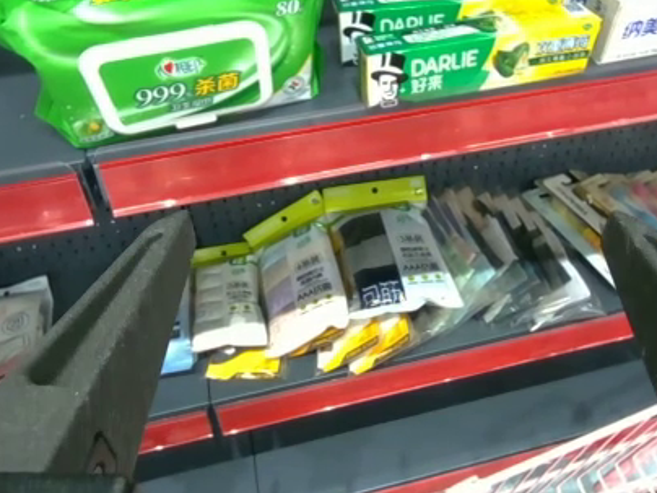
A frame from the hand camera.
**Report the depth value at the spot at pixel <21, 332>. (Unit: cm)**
The depth is 72.2 cm.

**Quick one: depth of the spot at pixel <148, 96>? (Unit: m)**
The depth is 0.357 m.

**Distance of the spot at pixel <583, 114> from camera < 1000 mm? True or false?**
true

